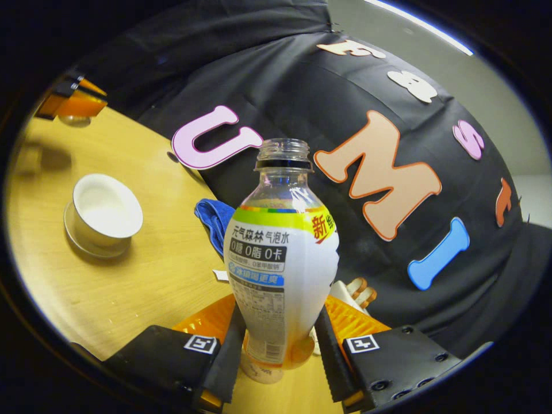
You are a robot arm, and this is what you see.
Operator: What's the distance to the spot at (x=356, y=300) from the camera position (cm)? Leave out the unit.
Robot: 34.7
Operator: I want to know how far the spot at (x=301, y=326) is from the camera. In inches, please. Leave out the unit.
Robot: 3.4
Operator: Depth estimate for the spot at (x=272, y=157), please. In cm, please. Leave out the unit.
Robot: 9.0
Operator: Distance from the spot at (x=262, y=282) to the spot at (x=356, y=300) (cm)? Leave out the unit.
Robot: 39.2
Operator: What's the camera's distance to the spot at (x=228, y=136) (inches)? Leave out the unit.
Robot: 25.6
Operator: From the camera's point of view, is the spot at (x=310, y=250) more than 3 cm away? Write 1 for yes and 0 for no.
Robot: 1
